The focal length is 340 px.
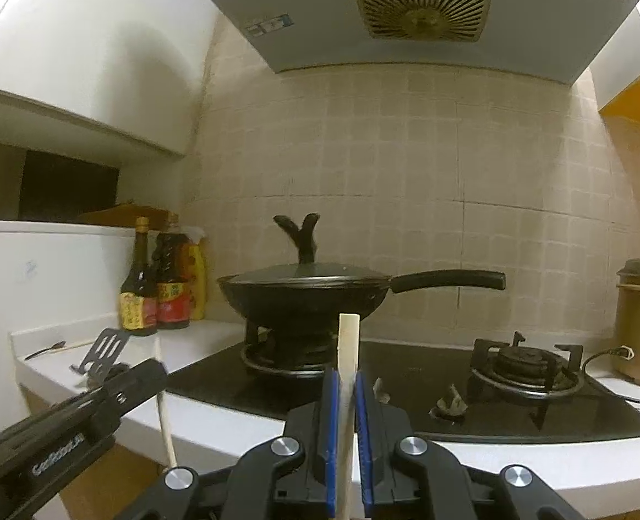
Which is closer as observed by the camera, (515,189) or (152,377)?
(152,377)

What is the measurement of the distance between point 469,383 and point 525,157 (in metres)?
0.613

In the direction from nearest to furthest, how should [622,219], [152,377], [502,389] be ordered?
[152,377] → [502,389] → [622,219]

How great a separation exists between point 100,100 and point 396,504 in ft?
2.958

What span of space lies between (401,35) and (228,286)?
0.742 metres

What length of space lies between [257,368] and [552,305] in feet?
2.356

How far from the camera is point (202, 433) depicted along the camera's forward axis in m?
0.317

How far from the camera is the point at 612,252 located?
657mm

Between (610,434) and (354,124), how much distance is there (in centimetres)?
87.1

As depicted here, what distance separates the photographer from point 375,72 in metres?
0.844

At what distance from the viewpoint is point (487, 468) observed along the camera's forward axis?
0.825ft

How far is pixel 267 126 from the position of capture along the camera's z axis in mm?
928

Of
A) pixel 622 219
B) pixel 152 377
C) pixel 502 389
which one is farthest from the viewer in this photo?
pixel 622 219

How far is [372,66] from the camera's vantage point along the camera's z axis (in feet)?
2.780

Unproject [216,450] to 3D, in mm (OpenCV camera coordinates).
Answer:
(-107, 185, 288)

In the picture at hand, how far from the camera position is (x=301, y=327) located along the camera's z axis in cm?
52.9

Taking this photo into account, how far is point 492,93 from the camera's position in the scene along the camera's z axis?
756 millimetres

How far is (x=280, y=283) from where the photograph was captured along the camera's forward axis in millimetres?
471

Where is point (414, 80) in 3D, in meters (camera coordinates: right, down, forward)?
(0.245, -0.501, 0.815)

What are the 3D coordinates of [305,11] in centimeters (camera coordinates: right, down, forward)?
(-4.7, -60.2, 65.4)

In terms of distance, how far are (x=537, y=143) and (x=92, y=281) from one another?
1.149 meters

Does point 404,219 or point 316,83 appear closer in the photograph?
point 404,219

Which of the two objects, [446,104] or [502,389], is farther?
[446,104]
